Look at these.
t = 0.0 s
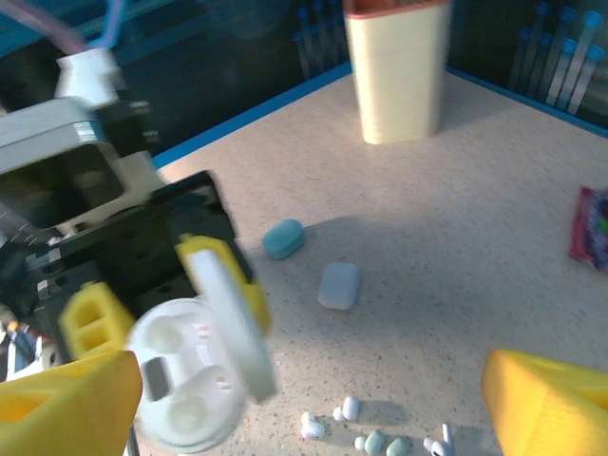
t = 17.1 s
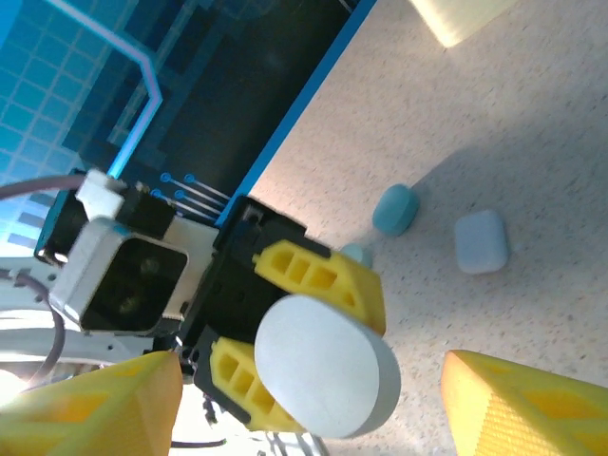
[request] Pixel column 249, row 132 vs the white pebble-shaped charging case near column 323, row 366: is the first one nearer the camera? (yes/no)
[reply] No
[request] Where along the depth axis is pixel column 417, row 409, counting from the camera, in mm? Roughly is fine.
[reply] 343 mm
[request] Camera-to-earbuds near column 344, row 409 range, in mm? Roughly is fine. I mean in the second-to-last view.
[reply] 346 mm
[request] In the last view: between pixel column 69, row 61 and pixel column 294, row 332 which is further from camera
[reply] Pixel column 69, row 61
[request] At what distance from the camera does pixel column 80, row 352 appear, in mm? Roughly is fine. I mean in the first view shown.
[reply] 147 mm
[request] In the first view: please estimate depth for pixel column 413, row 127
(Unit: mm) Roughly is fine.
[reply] 579 mm
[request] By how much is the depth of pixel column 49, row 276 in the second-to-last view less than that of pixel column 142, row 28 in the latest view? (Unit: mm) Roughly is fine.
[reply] 395 mm
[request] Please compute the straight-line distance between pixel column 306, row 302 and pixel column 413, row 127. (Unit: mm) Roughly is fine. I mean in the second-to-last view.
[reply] 328 mm
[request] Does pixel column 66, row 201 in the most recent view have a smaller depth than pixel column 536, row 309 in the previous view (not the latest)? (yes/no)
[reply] Yes
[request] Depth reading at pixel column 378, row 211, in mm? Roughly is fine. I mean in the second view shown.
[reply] 428 mm
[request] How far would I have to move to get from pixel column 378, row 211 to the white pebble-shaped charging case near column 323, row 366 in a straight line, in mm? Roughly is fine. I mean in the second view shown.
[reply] 315 mm
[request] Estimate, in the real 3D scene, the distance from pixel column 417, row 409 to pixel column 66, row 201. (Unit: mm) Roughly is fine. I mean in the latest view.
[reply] 329 mm
